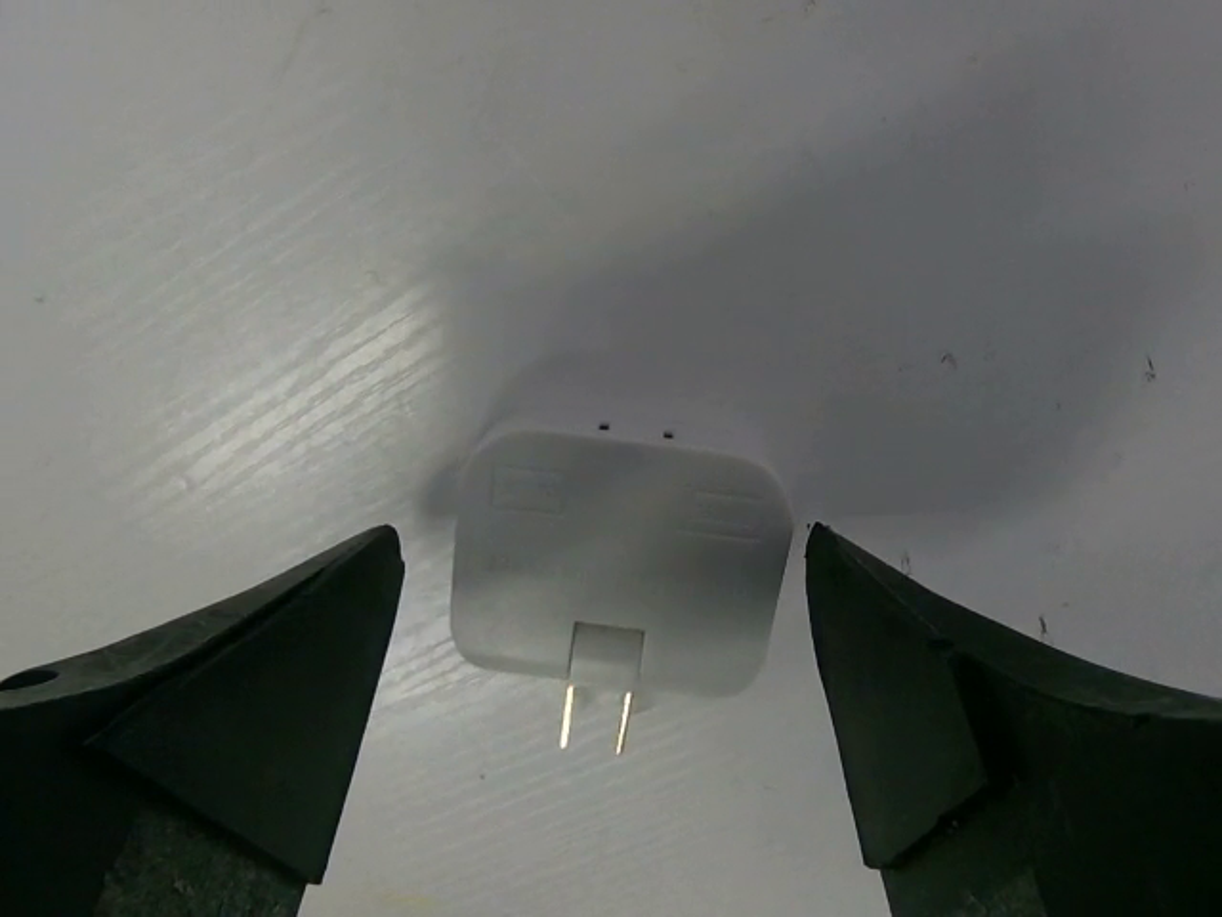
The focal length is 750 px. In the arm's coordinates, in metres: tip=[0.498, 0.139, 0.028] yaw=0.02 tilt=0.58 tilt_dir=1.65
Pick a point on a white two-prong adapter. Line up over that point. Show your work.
White two-prong adapter: pixel (621, 574)
Going straight down, the gripper lands at: (599, 548)
Gap right in the picture ~ 0.005 m
Gap up in the picture ~ -0.004 m
Picture right, in the arm's axes = (cos(yaw), sin(yaw)) = (cos(0.02), sin(0.02)) = (1.000, 0.020)
Picture up, in the arm's axes = (-sin(yaw), cos(yaw)) = (-0.020, 1.000)
Move = gap right * picture right + gap up * picture up = 0.005 * (1.000, 0.020) + (-0.004) * (-0.020, 1.000) = (0.005, -0.004) m
Target = tip + move = (0.498, 0.139) + (0.005, -0.004) = (0.503, 0.135) m
Length of the move = sqrt(0.005**2 + (-0.004)**2) = 0.006 m
Lined up already (within 0.02 m)? 0.006 < 0.02, so yes
